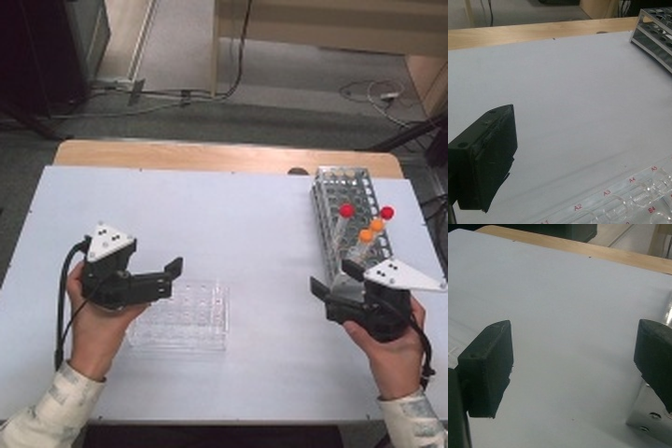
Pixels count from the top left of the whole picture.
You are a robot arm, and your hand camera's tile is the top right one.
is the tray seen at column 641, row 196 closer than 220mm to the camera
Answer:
Yes.
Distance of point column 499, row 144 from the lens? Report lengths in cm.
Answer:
It's roughly 8.0cm from the lens.
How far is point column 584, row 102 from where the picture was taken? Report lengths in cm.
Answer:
Depth: 30.2cm.
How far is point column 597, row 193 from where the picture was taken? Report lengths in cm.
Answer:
Its depth is about 21.4cm.
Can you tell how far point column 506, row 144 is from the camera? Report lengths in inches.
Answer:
3.4in or so.
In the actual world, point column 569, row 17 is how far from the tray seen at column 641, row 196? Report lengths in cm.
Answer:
Estimated: 216.6cm.
